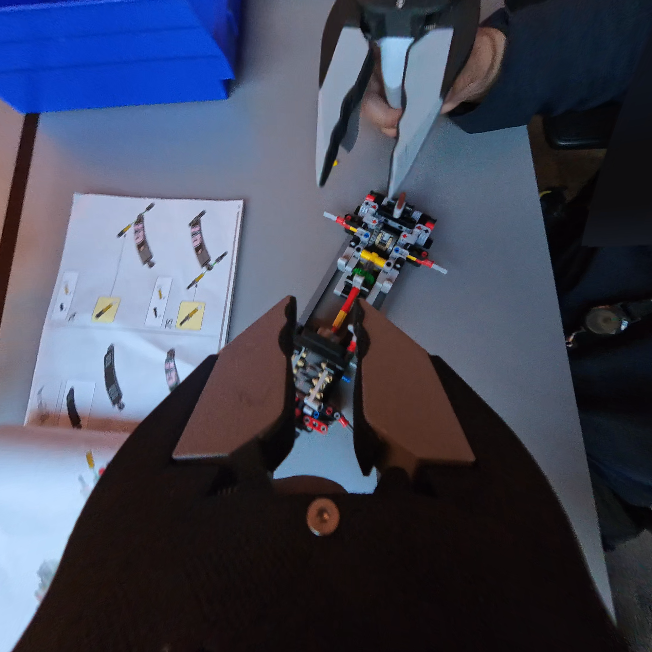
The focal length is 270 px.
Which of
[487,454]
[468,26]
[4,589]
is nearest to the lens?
[487,454]

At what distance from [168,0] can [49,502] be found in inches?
16.94

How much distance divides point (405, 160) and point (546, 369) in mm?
229

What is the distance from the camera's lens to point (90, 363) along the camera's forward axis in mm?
276

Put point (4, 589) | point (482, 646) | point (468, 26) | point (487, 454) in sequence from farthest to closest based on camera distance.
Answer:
1. point (4, 589)
2. point (468, 26)
3. point (487, 454)
4. point (482, 646)

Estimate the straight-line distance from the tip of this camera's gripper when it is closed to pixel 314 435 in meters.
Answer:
0.159

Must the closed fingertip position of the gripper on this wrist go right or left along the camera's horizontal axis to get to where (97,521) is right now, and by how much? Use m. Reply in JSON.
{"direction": "left", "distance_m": 0.044}

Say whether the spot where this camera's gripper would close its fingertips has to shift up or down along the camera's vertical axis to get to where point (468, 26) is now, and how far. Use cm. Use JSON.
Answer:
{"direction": "up", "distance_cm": 16.9}

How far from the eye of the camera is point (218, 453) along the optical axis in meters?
0.064

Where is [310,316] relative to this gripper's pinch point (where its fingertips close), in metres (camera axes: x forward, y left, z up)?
(0.126, 0.016, -0.005)

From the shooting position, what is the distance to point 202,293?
28.5cm

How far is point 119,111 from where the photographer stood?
336mm

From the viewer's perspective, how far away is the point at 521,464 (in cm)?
6.2

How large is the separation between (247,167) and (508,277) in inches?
12.04

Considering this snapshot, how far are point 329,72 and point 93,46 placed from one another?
0.845 ft

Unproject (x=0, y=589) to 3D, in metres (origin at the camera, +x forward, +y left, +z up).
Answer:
(0.234, 0.278, -0.225)

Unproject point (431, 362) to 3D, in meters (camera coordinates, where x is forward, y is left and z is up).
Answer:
(0.091, -0.035, -0.012)

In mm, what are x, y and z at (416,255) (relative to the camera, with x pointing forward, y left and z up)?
(258, -86, 66)

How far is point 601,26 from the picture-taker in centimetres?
24.3

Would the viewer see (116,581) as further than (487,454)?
No

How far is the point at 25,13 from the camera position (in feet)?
0.781

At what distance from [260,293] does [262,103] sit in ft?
0.776

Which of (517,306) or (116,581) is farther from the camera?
(517,306)

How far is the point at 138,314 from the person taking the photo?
282 millimetres

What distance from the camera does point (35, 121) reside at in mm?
340

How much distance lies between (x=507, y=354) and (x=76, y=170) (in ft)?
1.698

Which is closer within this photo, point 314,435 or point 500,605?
point 500,605
